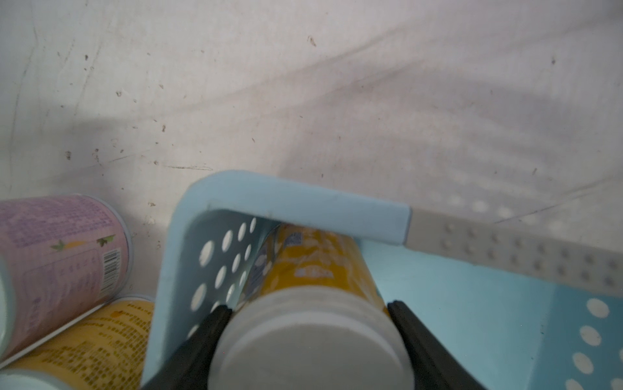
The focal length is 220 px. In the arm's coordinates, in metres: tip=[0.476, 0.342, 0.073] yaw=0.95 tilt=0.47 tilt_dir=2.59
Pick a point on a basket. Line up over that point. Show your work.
Basket: pixel (286, 200)
Spot straight below the gripper: (311, 272)
Gap right in the image ≈ -0.005 m
Gap up in the image ≈ 0.048 m
Image right, in the arm's axes = (cos(yaw), sin(yaw)) = (cos(0.95), sin(0.95)) = (0.582, 0.813)
Image up, in the arm's axes = (-sin(yaw), cos(yaw)) = (-0.813, 0.582)
Move = gap right × image right + gap up × image up = -0.005 × (0.582, 0.813) + 0.048 × (-0.813, 0.582) = (-0.042, 0.024) m
New position = tip + move = (0.476, 0.342) + (-0.042, 0.024) = (0.434, 0.366) m
Length of the move = √((-0.042)² + 0.024²) = 0.048 m
Lined up to begin with (within 0.02 m)? 0.048 ≥ 0.02, so no
